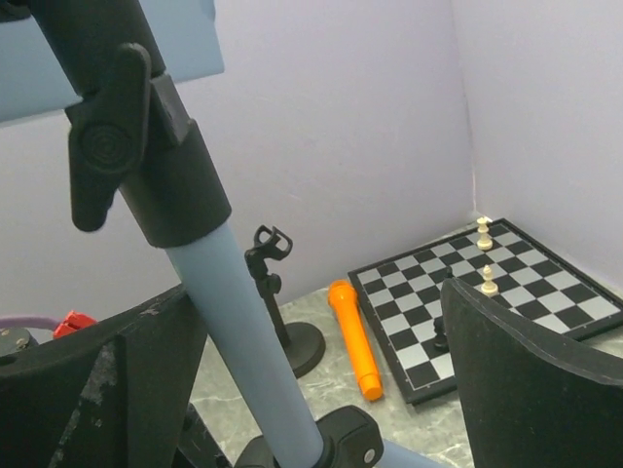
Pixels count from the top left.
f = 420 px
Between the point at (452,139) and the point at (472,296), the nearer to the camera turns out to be the point at (472,296).
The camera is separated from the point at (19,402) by 64 millimeters.
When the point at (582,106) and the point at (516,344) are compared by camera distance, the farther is the point at (582,106).
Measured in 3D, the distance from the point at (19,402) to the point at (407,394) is 501 millimeters.
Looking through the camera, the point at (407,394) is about 507 millimeters away.
